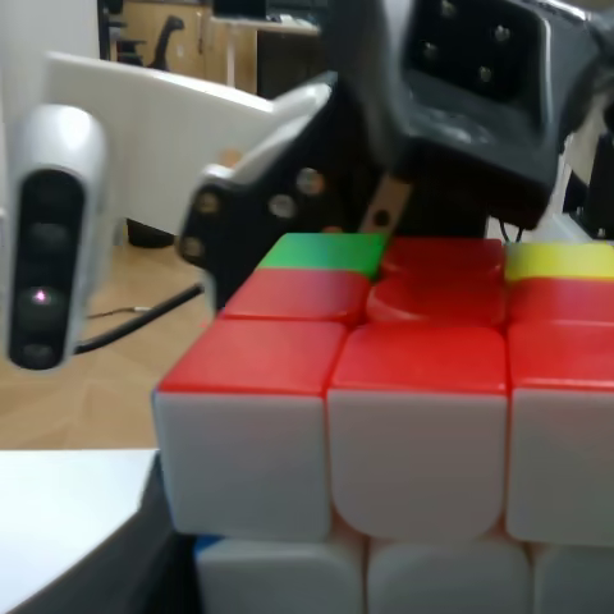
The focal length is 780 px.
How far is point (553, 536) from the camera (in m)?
0.08
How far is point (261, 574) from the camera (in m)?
0.08
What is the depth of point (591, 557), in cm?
8.2
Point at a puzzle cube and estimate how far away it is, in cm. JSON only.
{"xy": [481, 576], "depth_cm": 8.1}
